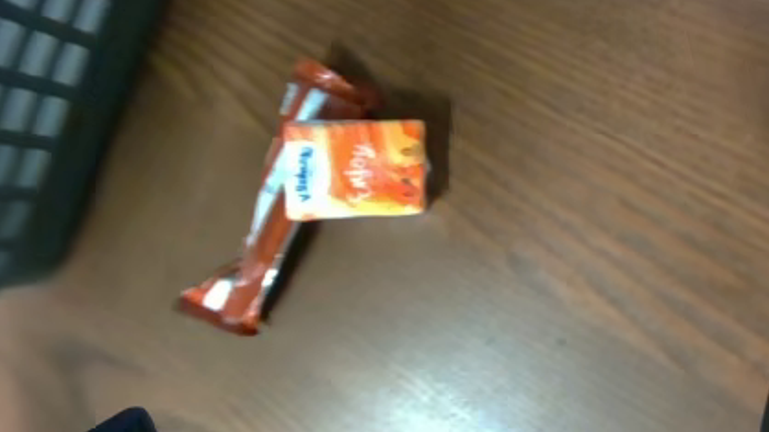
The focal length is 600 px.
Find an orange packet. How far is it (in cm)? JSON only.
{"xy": [357, 162], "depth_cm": 31.3}
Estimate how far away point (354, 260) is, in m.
0.358
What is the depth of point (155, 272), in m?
0.410
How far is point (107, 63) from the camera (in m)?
0.403
